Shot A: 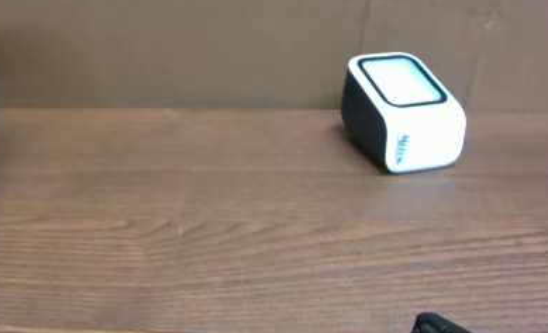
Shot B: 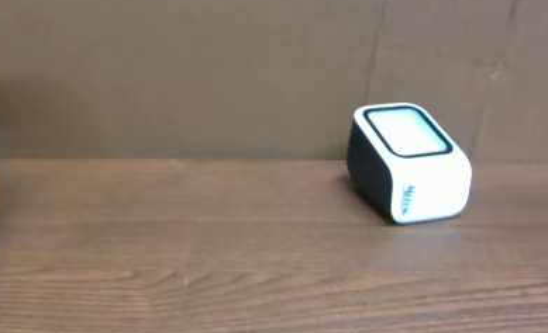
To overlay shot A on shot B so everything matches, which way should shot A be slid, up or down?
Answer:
down
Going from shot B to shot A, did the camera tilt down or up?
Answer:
down
